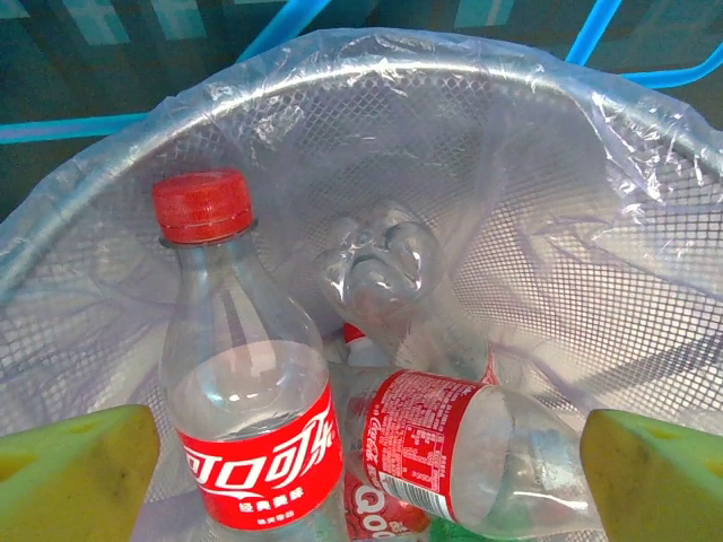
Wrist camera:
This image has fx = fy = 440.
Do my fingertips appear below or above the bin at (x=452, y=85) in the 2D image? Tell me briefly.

The fingertips appear below the bin at (x=452, y=85) in the 2D image.

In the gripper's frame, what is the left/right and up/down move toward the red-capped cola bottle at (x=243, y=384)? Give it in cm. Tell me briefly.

You'd move 4.2 cm left and 2.9 cm down.

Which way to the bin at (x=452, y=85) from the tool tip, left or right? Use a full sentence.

The lateral correction needed for the bin at (x=452, y=85) is to the right.

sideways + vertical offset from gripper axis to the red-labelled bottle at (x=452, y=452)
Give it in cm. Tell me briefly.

You'd move 3.5 cm right and 7.4 cm down.

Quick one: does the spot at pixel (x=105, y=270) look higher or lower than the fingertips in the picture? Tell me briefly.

In the picture, the spot at pixel (x=105, y=270) appears higher than the fingertips.

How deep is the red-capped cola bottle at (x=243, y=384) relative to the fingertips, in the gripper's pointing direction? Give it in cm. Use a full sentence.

The fingertips would draw even with the red-capped cola bottle at (x=243, y=384) after a forward move of 4.6 cm.

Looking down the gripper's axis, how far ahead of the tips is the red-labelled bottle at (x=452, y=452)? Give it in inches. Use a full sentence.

Moving straight along its axis, the tool tip reaches the level of the red-labelled bottle at (x=452, y=452) after 2.3 in.

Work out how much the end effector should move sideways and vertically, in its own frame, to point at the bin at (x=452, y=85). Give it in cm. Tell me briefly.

Shift 2.9 cm right and 6.1 cm up.

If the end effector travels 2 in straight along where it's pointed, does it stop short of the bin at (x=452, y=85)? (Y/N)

Y

